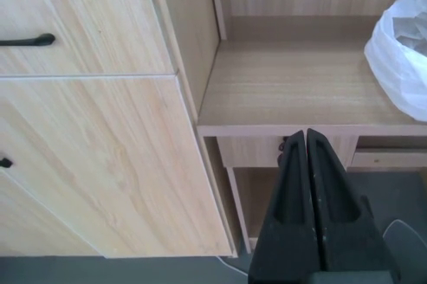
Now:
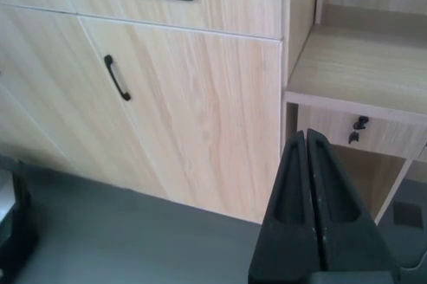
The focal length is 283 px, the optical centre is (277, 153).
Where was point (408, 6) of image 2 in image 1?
[313, 8]
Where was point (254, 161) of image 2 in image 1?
[185, 200]
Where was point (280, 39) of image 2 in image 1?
[174, 73]
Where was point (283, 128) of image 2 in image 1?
[206, 162]
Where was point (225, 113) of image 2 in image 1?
[136, 159]
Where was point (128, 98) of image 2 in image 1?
[9, 164]
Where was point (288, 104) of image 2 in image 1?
[205, 138]
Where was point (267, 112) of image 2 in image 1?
[183, 149]
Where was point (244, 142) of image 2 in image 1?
[168, 184]
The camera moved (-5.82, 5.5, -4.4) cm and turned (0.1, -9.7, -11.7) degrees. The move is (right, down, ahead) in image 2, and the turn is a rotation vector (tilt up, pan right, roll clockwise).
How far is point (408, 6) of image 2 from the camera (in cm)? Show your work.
Match in image 1: (313, 8)
Lens distortion: small
Without the rotation = (313, 8) rotated by (-0.1, 9.7, 11.7) degrees = (393, 18)
Parallax in x = 393 - 408 = -15 px
Pixels from centre = 393 - 277 = 116 px
Depth = (focal length * move right - pixels from centre * move ahead) / parallax = (283 * (-5.82) - 116 * (-4.4)) / (-15) = (-1647.06 - (-510.4)) / (-15) = -1136.66 / (-15) = 75.8 cm
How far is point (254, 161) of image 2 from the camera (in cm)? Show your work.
Match in image 1: (185, 200)
Lens distortion: small
Without the rotation = (185, 200) rotated by (-0.1, 9.7, 11.7) degrees = (228, 184)
Parallax in x = 228 - 254 = -26 px
Pixels from centre = 228 - 277 = -49 px
Depth = (focal length * move right - pixels from centre * move ahead) / parallax = (283 * (-5.82) - (-49) * (-4.4)) / (-26) = (-1647.06 - 215.6) / (-26) = -1862.66 / (-26) = 71.6 cm
